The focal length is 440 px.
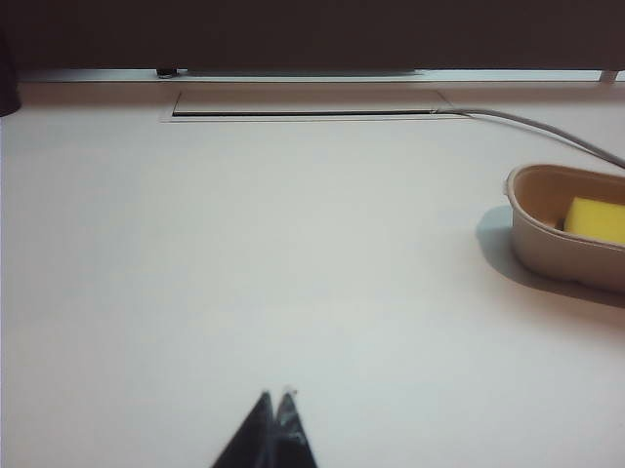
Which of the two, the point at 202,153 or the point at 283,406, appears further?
the point at 202,153

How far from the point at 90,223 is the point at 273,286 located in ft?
0.559

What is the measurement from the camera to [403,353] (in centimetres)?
26.6

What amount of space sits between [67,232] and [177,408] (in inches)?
7.81

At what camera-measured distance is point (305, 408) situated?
23.5 centimetres

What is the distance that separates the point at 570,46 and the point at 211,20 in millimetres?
504

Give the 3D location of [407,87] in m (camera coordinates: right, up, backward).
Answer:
(0.130, 0.223, -0.667)

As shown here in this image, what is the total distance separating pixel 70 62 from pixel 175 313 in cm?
52.5

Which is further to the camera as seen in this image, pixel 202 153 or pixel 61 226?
pixel 202 153

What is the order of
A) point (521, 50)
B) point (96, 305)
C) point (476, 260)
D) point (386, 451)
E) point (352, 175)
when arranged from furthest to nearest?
point (521, 50) > point (352, 175) > point (476, 260) > point (96, 305) > point (386, 451)

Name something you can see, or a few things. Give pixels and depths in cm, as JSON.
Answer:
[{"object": "yellow cleaning sponge", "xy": [596, 220], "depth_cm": 32.4}, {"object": "lunch box", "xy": [562, 249], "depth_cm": 29.6}]

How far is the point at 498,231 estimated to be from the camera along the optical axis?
37.3cm

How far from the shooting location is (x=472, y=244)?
358 millimetres

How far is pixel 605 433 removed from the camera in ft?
0.749

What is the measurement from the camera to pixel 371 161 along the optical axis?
47.1cm

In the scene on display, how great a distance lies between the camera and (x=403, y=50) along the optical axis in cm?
63.3

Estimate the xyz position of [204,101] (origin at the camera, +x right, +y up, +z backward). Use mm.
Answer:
(-156, 180, -599)

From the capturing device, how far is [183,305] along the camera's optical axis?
0.961 feet
